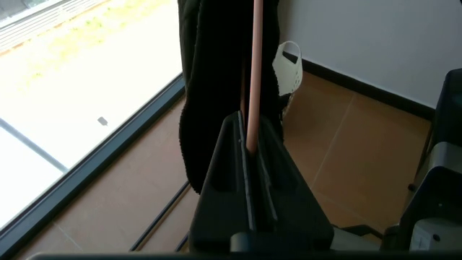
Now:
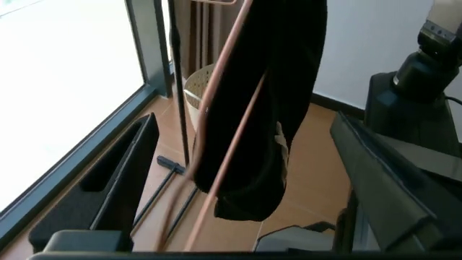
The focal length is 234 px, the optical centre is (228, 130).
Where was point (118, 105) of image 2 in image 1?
[164, 87]
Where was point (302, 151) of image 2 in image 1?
[348, 147]
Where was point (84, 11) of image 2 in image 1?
out of view
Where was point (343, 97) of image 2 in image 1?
[403, 91]
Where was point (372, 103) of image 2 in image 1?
[446, 106]
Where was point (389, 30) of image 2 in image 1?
out of view
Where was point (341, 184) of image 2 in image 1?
[388, 187]
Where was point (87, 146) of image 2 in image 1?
[135, 124]
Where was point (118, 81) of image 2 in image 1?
[165, 64]
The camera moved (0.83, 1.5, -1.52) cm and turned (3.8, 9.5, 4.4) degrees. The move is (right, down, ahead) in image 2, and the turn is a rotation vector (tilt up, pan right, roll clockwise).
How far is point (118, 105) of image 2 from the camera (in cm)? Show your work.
Same point in image 1: (164, 87)
Lens distortion: small
With the camera's turn undone = (164, 87) rotated by (-3.8, -9.5, -4.4) degrees = (118, 108)
Parallax in y = 108 - 105 = 3 px, too small to triangulate
Depth ≈ 148.4 cm
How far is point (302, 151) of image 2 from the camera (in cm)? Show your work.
Same point in image 1: (348, 147)
Lens distortion: small
With the camera's turn undone = (348, 147) rotated by (-3.8, -9.5, -4.4) degrees = (304, 154)
Parallax in y = 154 - 151 = 3 px, too small to triangulate
Depth ≈ 143.0 cm
